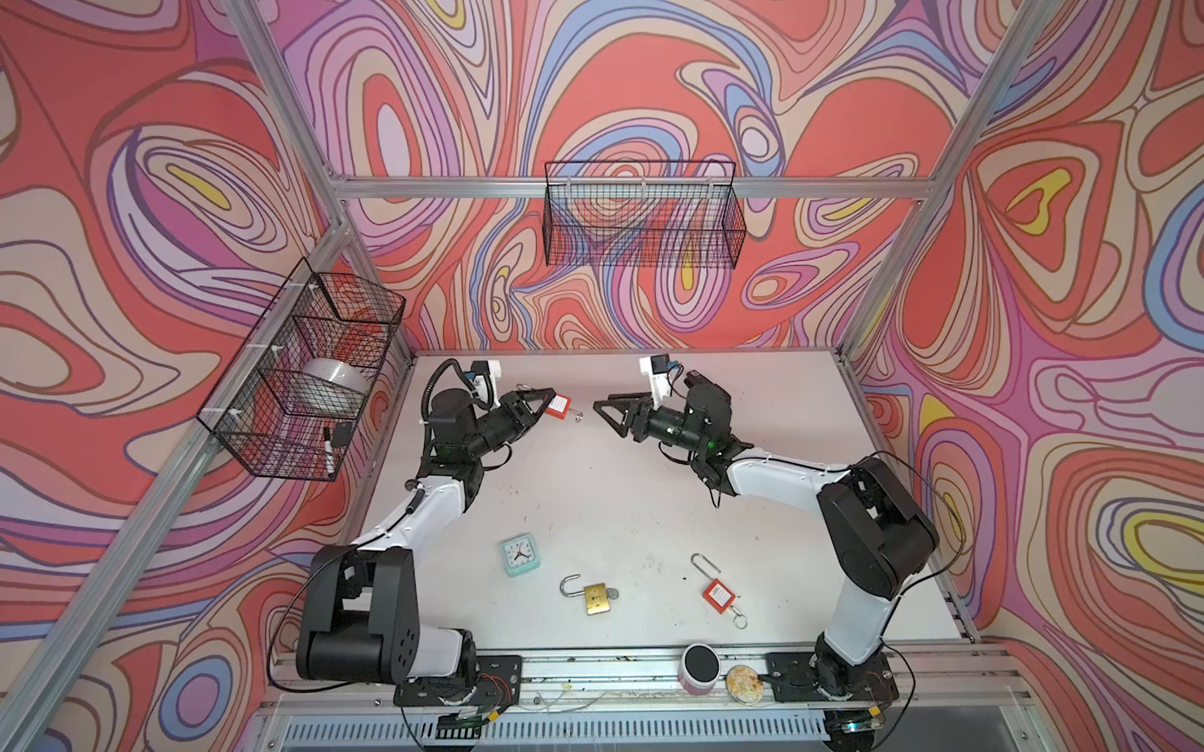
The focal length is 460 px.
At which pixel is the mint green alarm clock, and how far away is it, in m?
(521, 558), 0.856 m
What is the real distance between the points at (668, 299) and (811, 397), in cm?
43.3
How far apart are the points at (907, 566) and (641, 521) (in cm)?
50.8
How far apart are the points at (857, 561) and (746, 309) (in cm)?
80.9
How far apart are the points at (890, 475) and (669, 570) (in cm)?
46.2
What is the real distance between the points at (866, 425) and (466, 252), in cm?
102.6
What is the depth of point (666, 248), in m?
1.061
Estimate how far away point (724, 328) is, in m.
1.240
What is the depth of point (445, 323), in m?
1.207
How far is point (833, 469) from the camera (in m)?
0.554
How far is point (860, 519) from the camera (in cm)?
49.6
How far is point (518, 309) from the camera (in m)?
1.177
